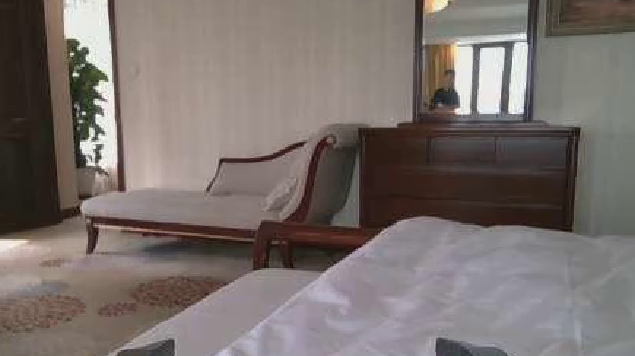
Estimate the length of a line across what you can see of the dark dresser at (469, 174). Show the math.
True span ≈ 110.9 cm
Opposite edges: (360, 173), (573, 176)
Span in pixels = √((573 − 360)² + (176 − 173)²) = 213 px
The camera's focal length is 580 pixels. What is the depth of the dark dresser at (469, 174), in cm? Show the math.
Distance = focal length × true span ÷ span in pixels = 580 × 110.9 ÷ 213 = 302.0 cm
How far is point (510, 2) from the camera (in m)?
3.268
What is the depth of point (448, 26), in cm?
341.9
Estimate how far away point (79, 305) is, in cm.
289.9
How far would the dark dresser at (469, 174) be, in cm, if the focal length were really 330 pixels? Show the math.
Distance = focal length × true span ÷ span in pixels = 330 × 110.9 ÷ 213 = 171.8 cm
